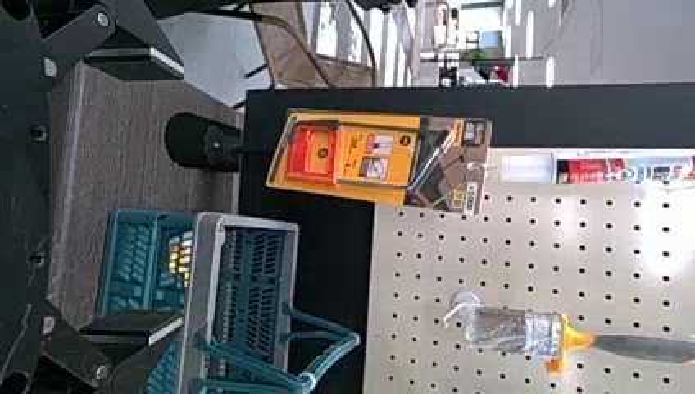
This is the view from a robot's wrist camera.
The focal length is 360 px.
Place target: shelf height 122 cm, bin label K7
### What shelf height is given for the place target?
The shelf height given is 122 cm.

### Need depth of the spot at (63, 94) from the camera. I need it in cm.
37.2 centimetres

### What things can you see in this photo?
I can see a teal and grey basket, a yellow and black carded package, a white tube with a red label, a pegboard, a clear bottle-like item with an orange part, and a woven chair.

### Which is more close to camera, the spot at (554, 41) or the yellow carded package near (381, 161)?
the yellow carded package near (381, 161)

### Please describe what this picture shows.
A sideways view from a gripper shows a pegboard with a few goods hanging on or near it, a teal and grey basket, and a bright room with a chair in the background.

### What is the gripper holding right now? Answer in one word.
Nothing

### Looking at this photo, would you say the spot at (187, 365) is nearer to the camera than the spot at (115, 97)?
yes

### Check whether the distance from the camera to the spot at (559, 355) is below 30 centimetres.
no

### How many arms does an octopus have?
An octopus has eight arms.

